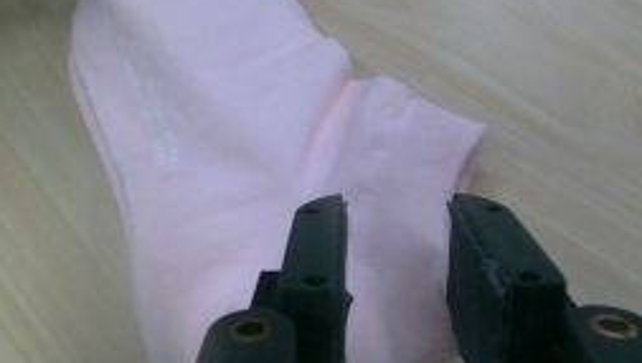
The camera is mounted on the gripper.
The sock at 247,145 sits 15.3 centimetres from the camera.
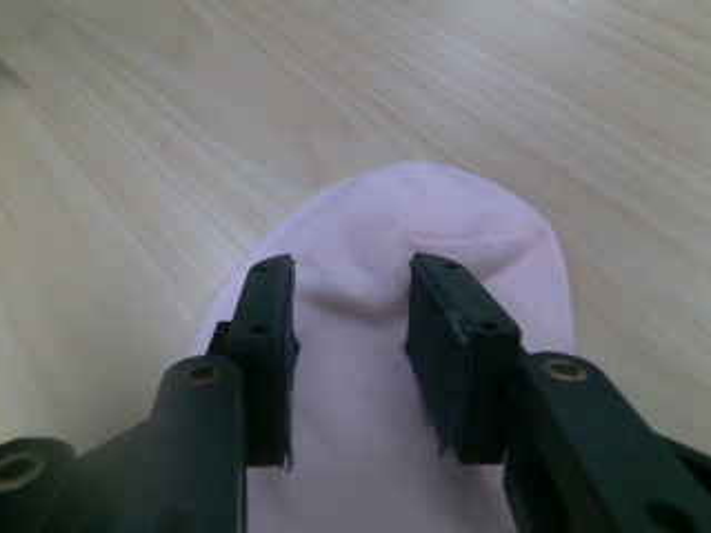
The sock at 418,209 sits 11.4 centimetres from the camera.
